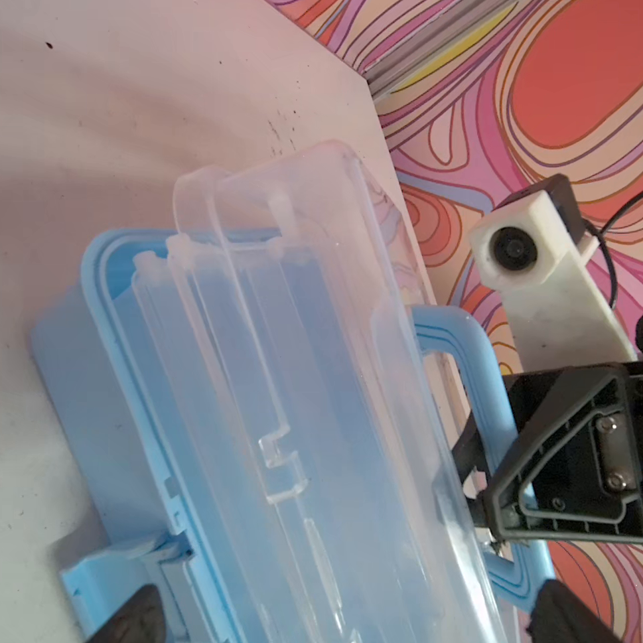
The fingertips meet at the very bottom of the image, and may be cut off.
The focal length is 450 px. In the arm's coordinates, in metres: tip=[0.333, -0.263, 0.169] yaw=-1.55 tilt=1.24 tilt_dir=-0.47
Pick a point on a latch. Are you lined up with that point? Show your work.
Latch: at (180, 591)
Going straight down, the gripper lands at: (15, 626)
Error right in the picture: about 0.017 m
Error up in the picture: about 0.009 m
Picture right, in the arm's axes = (cos(yaw), sin(yaw)) = (cos(-1.55), sin(-1.55)) = (0.021, -1.000)
Picture up, in the arm's axes = (-sin(yaw), cos(yaw)) = (1.000, 0.021)
Move = error right * picture right + error up * picture up = 0.017 * (0.021, -1.000) + 0.009 * (1.000, 0.021) = (0.009, -0.017) m
New position = tip + move = (0.333, -0.263) + (0.009, -0.017) = (0.342, -0.280) m
Length of the move = sqrt(0.009^2 + (-0.017)^2) = 0.019 m
Lined up (within 0.02 m)? 0.019 < 0.02, so yes
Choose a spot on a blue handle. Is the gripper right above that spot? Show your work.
Blue handle: at (466, 352)
Going straight down, the gripper lands at: (15, 626)
Error right in the picture: about 0.060 m
Error up in the picture: about 0.083 m
Picture right, in the arm's axes = (cos(yaw), sin(yaw)) = (cos(-1.55), sin(-1.55)) = (0.021, -1.000)
Picture up, in the arm's axes = (-sin(yaw), cos(yaw)) = (1.000, 0.021)
Move = error right * picture right + error up * picture up = 0.060 * (0.021, -1.000) + 0.083 * (1.000, 0.021) = (0.084, -0.058) m
New position = tip + move = (0.333, -0.263) + (0.084, -0.058) = (0.417, -0.321) m
Length of the move = sqrt(0.084^2 + (-0.058)^2) = 0.102 m
Lined up (within 0.02 m)? 0.102 >= 0.02, so no
